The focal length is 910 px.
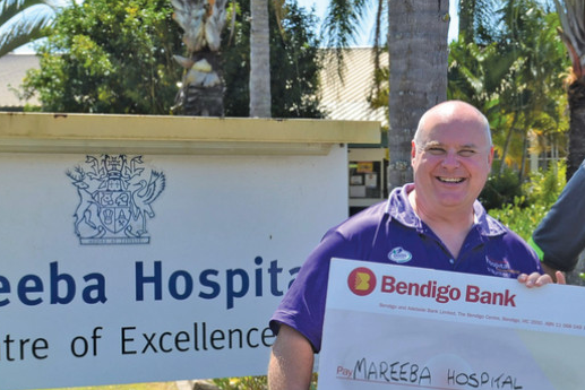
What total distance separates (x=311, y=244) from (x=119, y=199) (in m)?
0.88

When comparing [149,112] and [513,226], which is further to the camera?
[149,112]

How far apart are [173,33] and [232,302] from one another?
620 inches

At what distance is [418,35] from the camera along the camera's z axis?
14.9 feet

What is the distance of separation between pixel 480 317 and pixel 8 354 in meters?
2.18

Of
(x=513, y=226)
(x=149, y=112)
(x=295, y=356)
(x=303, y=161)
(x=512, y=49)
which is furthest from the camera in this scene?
(x=512, y=49)

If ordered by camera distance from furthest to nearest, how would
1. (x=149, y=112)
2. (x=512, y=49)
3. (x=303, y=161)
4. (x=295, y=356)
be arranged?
(x=512, y=49)
(x=149, y=112)
(x=303, y=161)
(x=295, y=356)

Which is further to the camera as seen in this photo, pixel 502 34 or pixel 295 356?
pixel 502 34

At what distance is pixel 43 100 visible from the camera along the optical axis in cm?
2037

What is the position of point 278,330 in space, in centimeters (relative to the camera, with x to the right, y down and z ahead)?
(-4, 36, 239)

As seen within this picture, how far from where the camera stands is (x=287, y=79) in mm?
21309

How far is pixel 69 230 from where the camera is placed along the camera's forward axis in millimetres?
3862

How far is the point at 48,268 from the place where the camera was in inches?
152

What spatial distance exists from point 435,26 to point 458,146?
235 centimetres

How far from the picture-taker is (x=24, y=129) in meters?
3.75

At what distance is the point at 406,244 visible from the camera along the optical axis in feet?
7.94

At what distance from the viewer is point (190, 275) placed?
13.2 feet

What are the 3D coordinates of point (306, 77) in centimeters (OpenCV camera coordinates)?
(34, -278, 2175)

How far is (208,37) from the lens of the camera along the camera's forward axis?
12.7 metres

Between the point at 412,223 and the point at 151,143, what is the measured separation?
1.82 metres

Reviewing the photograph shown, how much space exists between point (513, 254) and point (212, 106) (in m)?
10.1

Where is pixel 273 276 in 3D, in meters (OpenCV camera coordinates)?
(-0.09, 0.37, 4.14)

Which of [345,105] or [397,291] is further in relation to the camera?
[345,105]
